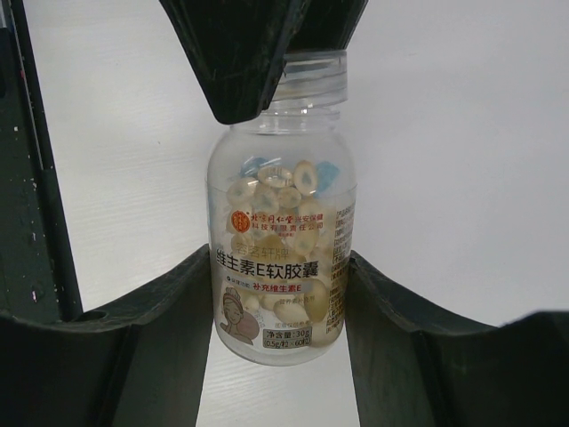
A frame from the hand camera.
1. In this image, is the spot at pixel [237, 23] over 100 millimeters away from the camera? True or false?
False
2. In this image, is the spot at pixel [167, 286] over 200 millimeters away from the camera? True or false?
False
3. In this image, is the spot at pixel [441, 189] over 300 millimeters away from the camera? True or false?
True
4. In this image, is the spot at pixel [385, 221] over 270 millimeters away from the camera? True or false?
True
